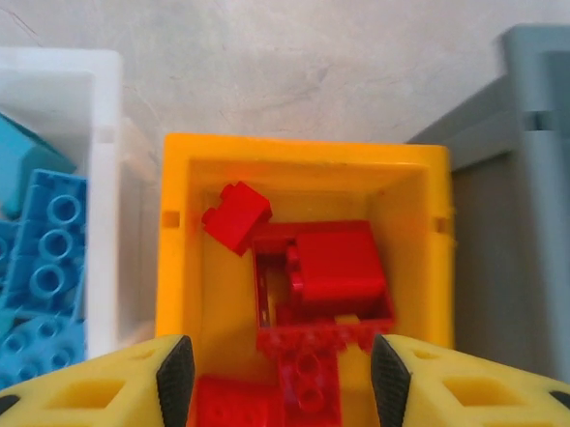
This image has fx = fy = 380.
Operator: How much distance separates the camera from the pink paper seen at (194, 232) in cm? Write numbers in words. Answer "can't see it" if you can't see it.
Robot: can't see it
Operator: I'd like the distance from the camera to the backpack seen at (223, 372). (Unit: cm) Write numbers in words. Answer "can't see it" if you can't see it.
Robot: can't see it
